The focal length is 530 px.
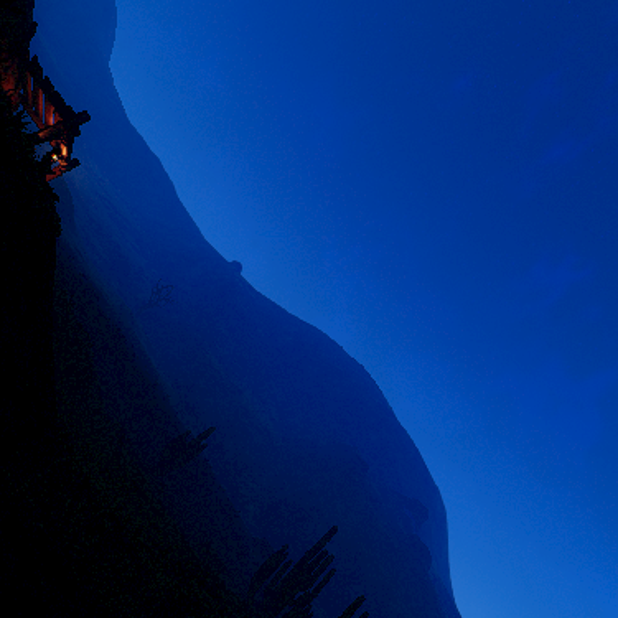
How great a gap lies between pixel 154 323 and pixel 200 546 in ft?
169

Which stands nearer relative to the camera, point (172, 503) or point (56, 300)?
point (56, 300)

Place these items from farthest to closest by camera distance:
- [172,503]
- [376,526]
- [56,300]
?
[376,526]
[172,503]
[56,300]

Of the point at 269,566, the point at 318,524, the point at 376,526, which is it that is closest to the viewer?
the point at 269,566

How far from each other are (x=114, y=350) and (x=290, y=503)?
33561 millimetres

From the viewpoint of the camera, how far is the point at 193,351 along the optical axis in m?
72.6

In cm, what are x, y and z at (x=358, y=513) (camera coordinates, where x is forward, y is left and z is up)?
(6604, -626, -2569)

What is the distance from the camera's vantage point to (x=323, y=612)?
49.9m

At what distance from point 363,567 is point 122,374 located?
3805 cm

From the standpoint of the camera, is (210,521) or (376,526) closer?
(210,521)

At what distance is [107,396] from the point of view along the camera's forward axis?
32.4 meters

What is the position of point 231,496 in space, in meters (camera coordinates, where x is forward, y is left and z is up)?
(53.43, 7.66, -18.82)

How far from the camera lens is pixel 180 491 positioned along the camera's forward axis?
1405 inches

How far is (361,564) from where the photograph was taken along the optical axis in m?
58.5

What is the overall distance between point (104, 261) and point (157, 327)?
1188cm

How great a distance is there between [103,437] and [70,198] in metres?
46.9

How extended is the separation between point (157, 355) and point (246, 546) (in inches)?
1289

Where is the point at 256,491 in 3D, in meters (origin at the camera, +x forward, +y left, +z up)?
(58.64, 5.72, -20.17)

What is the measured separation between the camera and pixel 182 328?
7679 cm

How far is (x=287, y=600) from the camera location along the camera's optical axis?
76.2ft

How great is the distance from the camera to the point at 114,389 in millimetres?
33766

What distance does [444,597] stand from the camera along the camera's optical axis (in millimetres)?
75301

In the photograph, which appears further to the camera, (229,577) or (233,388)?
(233,388)
